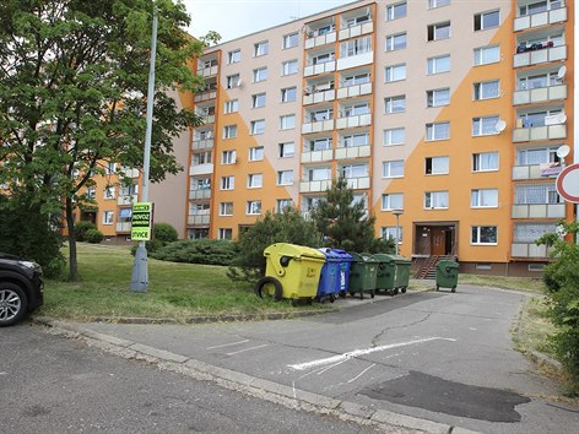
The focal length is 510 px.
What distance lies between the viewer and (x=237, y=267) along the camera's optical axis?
13.9m

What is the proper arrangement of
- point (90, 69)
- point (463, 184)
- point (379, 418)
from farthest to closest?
point (463, 184), point (90, 69), point (379, 418)

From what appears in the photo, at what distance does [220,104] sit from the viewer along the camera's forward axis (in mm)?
47478

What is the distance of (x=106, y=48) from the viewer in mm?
12968

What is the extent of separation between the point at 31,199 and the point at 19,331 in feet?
19.4

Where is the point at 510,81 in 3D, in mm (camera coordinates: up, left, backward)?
(8676, -14142, -33217)

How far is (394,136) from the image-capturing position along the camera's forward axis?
37560mm

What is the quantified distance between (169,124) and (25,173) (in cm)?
515

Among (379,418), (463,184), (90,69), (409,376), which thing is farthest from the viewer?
(463,184)

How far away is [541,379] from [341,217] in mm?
15984

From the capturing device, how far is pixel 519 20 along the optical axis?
1306 inches

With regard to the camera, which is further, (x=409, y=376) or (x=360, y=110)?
(x=360, y=110)

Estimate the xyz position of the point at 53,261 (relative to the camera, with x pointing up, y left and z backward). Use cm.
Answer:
(-119, 625, -1321)

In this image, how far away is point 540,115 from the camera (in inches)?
1293

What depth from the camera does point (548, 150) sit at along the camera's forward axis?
3214 cm

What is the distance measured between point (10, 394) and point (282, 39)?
43.2 meters

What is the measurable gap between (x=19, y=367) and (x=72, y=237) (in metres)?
8.72

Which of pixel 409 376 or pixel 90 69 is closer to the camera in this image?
pixel 409 376

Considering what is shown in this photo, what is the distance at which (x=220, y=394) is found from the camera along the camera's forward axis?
5.05 metres

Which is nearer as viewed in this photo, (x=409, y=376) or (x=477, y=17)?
(x=409, y=376)

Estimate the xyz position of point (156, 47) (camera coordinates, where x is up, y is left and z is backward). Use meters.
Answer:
(4.30, 3.37, -12.74)

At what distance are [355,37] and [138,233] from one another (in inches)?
1308

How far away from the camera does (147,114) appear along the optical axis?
38.4ft
